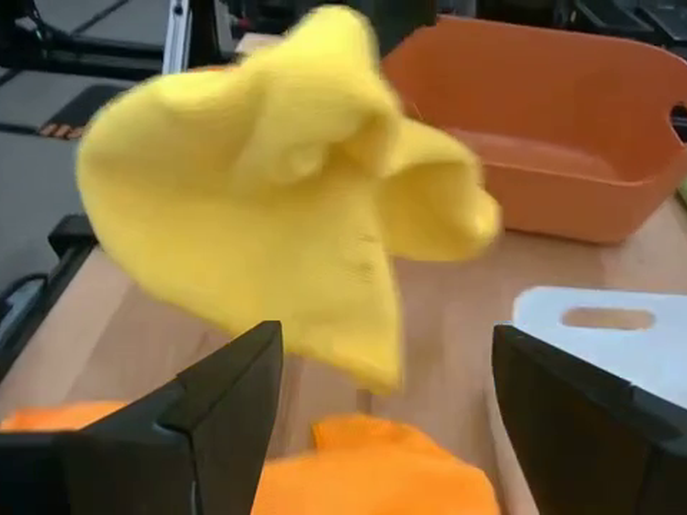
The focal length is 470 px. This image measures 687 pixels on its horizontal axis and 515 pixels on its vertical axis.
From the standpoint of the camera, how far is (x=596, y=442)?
68 millimetres

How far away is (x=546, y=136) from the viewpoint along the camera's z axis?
0.490 m

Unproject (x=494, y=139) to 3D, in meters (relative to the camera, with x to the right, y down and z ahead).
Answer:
(0.163, -0.127, 0.497)

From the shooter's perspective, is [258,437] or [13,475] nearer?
[13,475]

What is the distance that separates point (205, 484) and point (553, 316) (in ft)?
0.816

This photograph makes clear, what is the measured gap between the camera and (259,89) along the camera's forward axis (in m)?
0.140

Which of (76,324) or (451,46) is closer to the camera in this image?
(76,324)

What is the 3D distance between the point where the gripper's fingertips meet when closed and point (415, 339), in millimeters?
221

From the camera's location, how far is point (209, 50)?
528mm

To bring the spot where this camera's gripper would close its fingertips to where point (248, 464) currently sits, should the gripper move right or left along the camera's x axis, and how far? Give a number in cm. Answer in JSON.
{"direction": "left", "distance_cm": 2.8}

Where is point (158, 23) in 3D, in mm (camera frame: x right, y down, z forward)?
(-1116, -1411, 2791)

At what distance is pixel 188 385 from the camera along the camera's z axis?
71 millimetres

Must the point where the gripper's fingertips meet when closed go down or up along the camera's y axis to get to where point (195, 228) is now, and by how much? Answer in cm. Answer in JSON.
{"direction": "up", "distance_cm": 3.0}

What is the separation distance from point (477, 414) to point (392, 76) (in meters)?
0.313

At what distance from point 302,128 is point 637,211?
0.327 m

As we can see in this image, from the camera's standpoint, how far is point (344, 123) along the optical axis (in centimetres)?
14.6

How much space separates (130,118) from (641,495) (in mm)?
165

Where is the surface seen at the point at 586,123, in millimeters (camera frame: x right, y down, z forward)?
(249, -137, 470)

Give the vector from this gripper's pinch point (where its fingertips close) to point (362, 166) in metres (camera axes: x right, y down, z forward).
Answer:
(-0.005, -0.051, 0.055)

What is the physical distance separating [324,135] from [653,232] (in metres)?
0.394

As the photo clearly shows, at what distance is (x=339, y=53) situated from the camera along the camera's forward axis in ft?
0.486

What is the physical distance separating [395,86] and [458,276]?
20.5 centimetres

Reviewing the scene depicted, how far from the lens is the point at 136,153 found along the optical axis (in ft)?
0.533

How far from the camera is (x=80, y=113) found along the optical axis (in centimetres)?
200.4

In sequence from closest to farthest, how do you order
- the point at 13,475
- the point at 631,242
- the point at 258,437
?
the point at 13,475, the point at 258,437, the point at 631,242

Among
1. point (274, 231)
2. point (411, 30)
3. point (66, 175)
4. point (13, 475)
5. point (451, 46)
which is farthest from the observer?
point (66, 175)

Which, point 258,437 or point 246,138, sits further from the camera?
point 246,138
